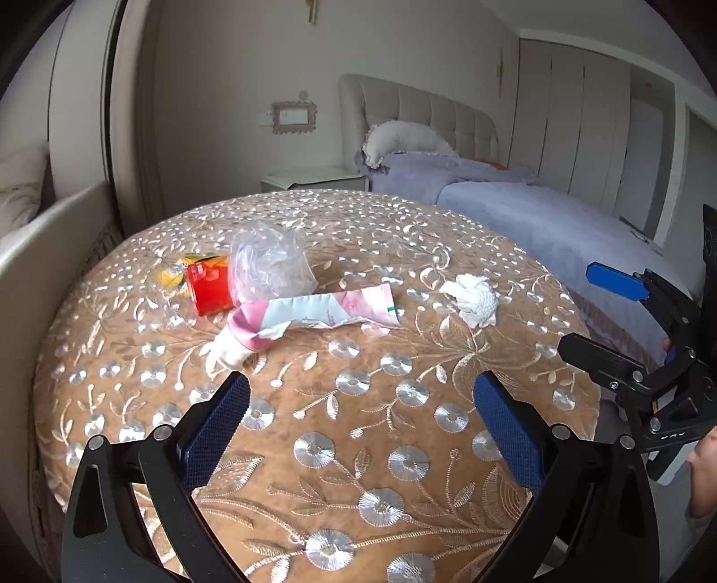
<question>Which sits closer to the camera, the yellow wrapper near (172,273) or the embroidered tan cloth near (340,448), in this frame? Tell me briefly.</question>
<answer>The embroidered tan cloth is closer.</answer>
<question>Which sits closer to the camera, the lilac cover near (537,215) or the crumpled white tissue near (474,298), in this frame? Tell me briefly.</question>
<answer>The crumpled white tissue is closer.</answer>
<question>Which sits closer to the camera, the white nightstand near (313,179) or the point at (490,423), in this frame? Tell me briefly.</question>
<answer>The point at (490,423) is closer.</answer>
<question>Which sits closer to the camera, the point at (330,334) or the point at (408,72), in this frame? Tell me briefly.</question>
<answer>The point at (330,334) is closer.</answer>
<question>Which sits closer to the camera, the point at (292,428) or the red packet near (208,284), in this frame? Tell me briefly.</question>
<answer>The point at (292,428) is closer.</answer>
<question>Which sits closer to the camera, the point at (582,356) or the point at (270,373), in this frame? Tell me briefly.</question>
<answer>The point at (582,356) is closer.</answer>
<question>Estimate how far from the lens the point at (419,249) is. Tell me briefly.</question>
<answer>Around 15.2 in.</answer>
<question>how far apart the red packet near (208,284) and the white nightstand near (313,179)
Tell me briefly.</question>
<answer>46.7 in</answer>
